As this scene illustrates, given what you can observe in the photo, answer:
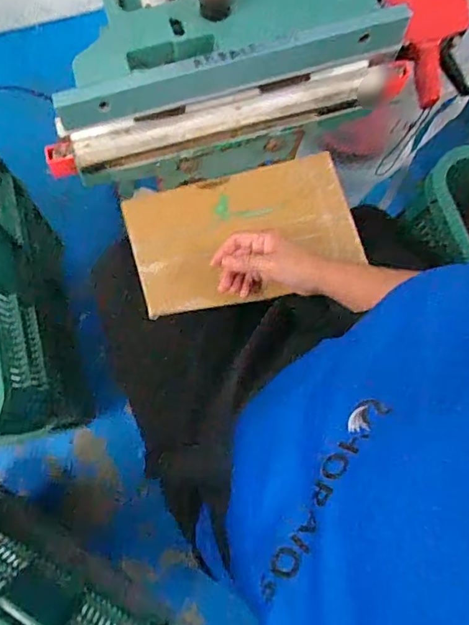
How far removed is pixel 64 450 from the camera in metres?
1.113

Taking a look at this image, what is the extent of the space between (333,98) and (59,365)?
2.881ft

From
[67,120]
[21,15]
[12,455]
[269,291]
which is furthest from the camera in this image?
[21,15]

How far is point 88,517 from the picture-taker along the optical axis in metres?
1.078

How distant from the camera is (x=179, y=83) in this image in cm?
47.7

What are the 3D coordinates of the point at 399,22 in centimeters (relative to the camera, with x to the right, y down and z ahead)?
(16.1, -28.8, 50.1)

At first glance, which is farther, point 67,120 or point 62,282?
point 62,282

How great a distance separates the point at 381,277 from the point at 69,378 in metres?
0.842

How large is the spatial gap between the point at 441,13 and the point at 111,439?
1027mm

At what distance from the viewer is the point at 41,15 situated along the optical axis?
1210 mm

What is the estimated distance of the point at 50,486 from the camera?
3.531 feet

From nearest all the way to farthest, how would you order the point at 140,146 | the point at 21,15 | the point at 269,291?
the point at 140,146
the point at 269,291
the point at 21,15

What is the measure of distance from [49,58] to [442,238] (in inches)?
43.33

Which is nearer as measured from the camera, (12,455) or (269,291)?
(269,291)

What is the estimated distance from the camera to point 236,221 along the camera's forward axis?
0.636 metres

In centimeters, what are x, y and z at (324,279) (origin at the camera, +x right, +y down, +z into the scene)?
(9.5, -3.7, 55.5)

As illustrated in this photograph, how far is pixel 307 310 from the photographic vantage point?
604 mm

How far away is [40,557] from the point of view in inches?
33.56

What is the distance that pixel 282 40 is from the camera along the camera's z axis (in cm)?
47.5

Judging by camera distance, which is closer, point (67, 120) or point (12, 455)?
point (67, 120)

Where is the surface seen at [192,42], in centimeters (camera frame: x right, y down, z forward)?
(-4.3, -27.0, 48.2)

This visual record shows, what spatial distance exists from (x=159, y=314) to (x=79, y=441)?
657 mm

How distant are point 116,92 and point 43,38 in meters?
1.006
